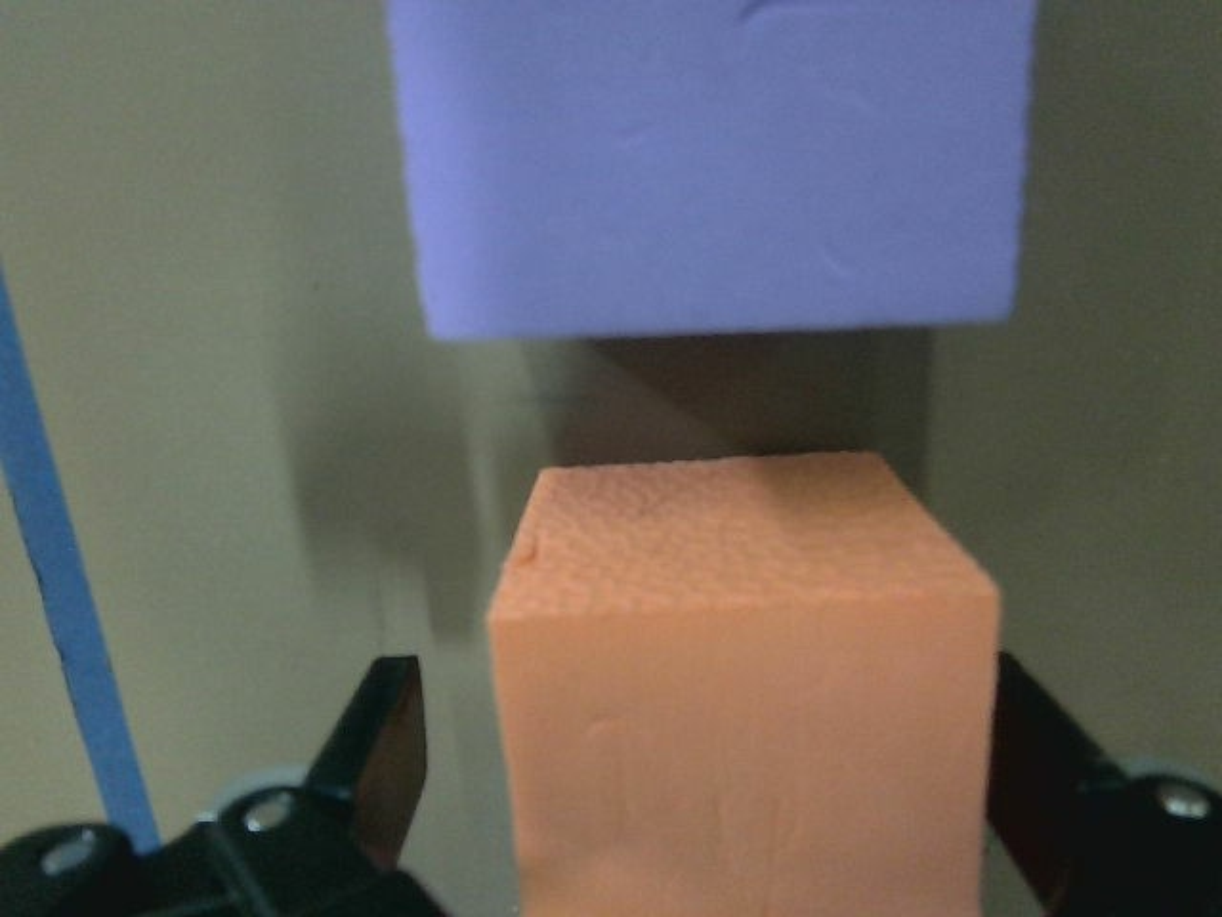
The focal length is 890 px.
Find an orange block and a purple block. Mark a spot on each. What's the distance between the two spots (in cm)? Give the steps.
Orange block: pixel (743, 652), depth ≈ 10.5 cm
Purple block: pixel (716, 165), depth ≈ 8.6 cm
Gap in the image plane ≈ 5.1 cm
Depth gap = 10.5 − 8.6 = 1.9 cm
Straight-line distance = √(gap in the image plane² + depth gap²) = √(5.1² + 1.9²) = 5.4 cm
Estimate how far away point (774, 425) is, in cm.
15.7
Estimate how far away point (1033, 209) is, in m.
0.14
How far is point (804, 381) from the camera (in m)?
0.15
